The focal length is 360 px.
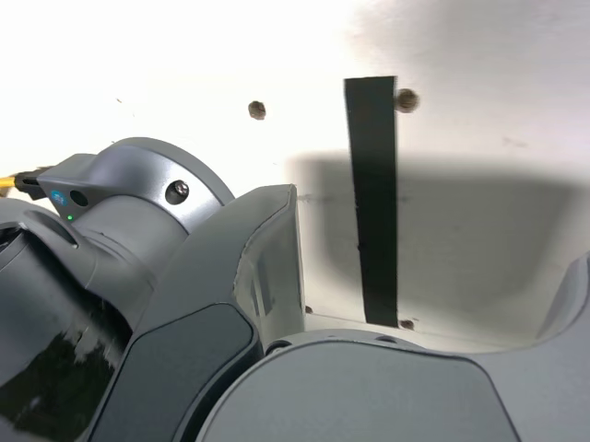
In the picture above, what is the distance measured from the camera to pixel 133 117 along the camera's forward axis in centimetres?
18.8

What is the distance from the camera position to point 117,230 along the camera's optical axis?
0.171 m

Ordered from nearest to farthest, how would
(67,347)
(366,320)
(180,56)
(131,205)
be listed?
(67,347)
(180,56)
(131,205)
(366,320)

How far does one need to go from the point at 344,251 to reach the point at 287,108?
8.3 cm

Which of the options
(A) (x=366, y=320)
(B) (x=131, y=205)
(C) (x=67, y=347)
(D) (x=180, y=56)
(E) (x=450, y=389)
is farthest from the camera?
(A) (x=366, y=320)

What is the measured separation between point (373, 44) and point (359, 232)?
8.9 centimetres

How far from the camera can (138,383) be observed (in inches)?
2.44

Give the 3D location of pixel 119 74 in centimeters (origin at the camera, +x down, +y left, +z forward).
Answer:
(-7.2, 8.4, 17.4)

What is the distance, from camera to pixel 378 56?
0.435ft

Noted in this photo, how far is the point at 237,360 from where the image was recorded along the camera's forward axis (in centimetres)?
6.3

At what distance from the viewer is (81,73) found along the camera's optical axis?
18.1cm

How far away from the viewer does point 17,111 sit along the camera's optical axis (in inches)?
8.42

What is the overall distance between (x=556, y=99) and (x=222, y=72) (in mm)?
128

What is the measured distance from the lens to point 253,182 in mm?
188

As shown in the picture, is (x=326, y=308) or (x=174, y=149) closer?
(x=174, y=149)

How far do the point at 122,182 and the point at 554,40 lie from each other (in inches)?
7.54

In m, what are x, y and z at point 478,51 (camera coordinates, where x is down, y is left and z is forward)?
(-0.058, -0.063, 0.121)

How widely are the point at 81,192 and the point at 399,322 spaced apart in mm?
197

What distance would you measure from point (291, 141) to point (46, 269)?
11.1cm

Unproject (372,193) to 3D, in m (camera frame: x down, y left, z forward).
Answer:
(-0.013, -0.038, 0.169)

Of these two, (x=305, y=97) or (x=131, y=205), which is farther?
(x=131, y=205)

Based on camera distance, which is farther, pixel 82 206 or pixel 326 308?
pixel 326 308

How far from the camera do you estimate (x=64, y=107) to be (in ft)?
0.655
